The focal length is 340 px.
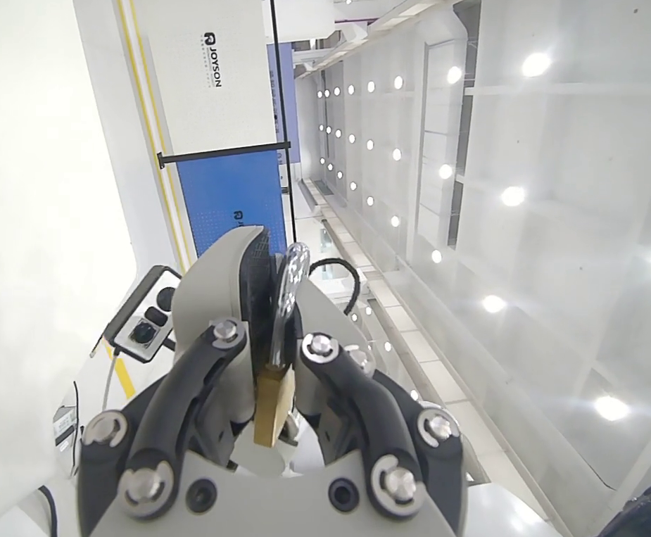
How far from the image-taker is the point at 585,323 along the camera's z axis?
6886 millimetres

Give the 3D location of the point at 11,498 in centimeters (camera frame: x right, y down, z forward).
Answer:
(-28.0, 20.9, 25.4)

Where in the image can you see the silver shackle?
[288,280]

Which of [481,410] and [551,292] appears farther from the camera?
[481,410]

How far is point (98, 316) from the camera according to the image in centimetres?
45.4

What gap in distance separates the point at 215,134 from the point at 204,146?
0.456ft

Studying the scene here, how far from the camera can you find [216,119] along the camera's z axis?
2742mm

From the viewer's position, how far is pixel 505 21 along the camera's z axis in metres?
7.349

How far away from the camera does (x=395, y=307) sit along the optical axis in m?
10.320

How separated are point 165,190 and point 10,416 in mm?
3018

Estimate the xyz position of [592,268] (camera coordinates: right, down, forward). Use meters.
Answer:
(4.977, 0.001, 6.673)

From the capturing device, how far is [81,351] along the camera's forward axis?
0.402 m

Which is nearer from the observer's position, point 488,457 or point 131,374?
point 131,374

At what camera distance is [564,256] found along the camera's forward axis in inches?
278.60

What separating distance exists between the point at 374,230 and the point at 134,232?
32.081 ft

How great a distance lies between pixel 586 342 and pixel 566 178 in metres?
3.197

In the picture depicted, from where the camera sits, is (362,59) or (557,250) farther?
(362,59)

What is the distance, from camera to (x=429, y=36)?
29.249 feet
